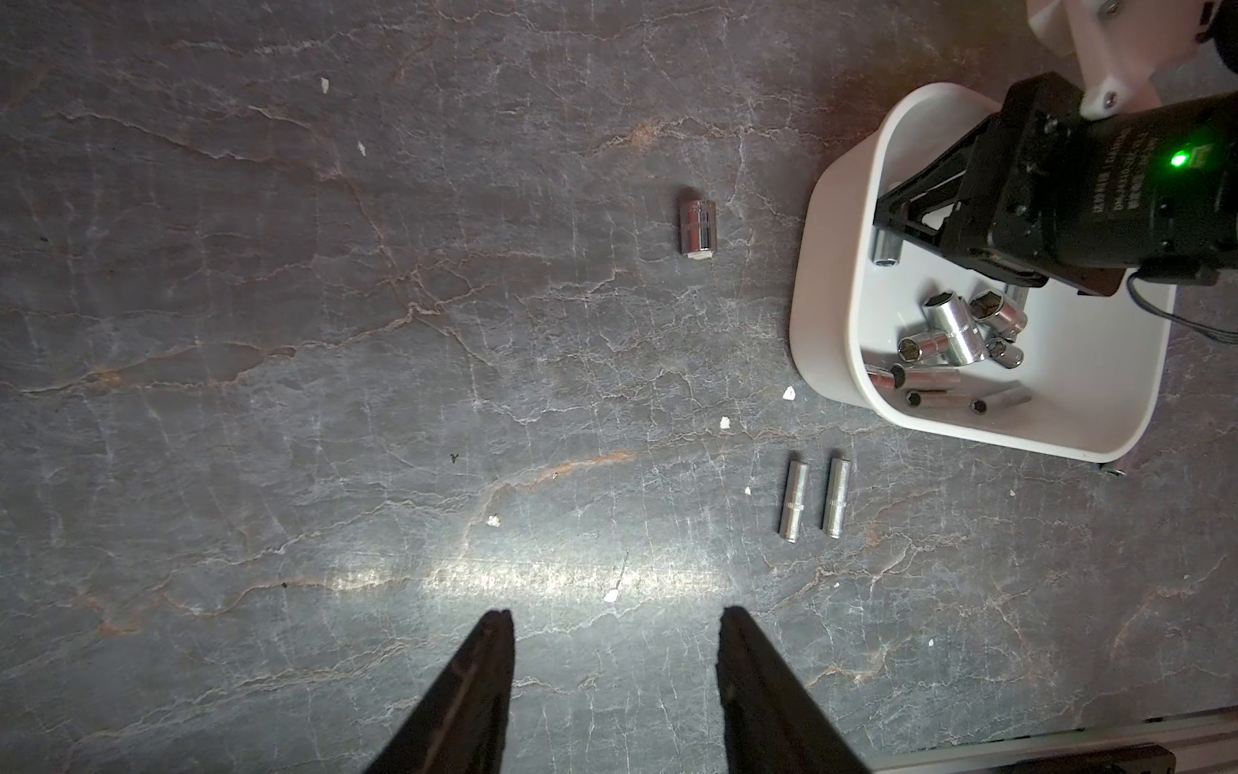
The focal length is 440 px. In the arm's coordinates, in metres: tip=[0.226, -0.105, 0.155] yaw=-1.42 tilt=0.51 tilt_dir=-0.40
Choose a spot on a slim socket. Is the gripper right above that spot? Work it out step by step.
Slim socket: at (797, 474)
Going straight down, the gripper lands at: (538, 475)
Offset right in the image ≈ 0.159 m
Offset up in the image ≈ -0.010 m
Image right, in the arm's axes = (cos(yaw), sin(yaw)) = (cos(-1.42), sin(-1.42)) = (0.150, -0.989)
Image up, in the arm's axes = (-sin(yaw), cos(yaw)) = (0.989, 0.150)
Move = offset right × image right + offset up × image up = 0.159 × (0.150, -0.989) + (-0.010) × (0.989, 0.150) = (0.014, -0.159) m
New position = tip + move = (0.226, -0.105) + (0.014, -0.159) = (0.240, -0.264) m
Distance to move = √(0.014² + (-0.159)²) = 0.160 m
Lined up (within 0.02 m)? 0.160 ≥ 0.02, so no
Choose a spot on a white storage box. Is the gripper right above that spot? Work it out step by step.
White storage box: at (1093, 342)
Going straight down, the gripper lands at: (538, 475)
Offset right in the image ≈ 0.379 m
Offset up in the image ≈ 0.067 m
Image right, in the arm's axes = (cos(yaw), sin(yaw)) = (cos(-1.42), sin(-1.42)) = (0.150, -0.989)
Image up, in the arm's axes = (-sin(yaw), cos(yaw)) = (0.989, 0.150)
Move = offset right × image right + offset up × image up = 0.379 × (0.150, -0.989) + 0.067 × (0.989, 0.150) = (0.123, -0.365) m
New position = tip + move = (0.226, -0.105) + (0.123, -0.365) = (0.349, -0.470) m
Distance to move = √(0.123² + (-0.365)²) = 0.385 m
Lined up (within 0.02 m)? 0.385 ≥ 0.02, so no
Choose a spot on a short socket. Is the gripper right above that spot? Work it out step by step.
Short socket: at (948, 313)
Going straight down, the gripper lands at: (538, 475)
Offset right in the image ≈ 0.266 m
Offset up in the image ≈ 0.085 m
Image right, in the arm's axes = (cos(yaw), sin(yaw)) = (cos(-1.42), sin(-1.42)) = (0.150, -0.989)
Image up, in the arm's axes = (-sin(yaw), cos(yaw)) = (0.989, 0.150)
Move = offset right × image right + offset up × image up = 0.266 × (0.150, -0.989) + 0.085 × (0.989, 0.150) = (0.124, -0.250) m
New position = tip + move = (0.226, -0.105) + (0.124, -0.250) = (0.350, -0.355) m
Distance to move = √(0.124² + (-0.250)²) = 0.279 m
Lined up (within 0.02 m)? 0.279 ≥ 0.02, so no
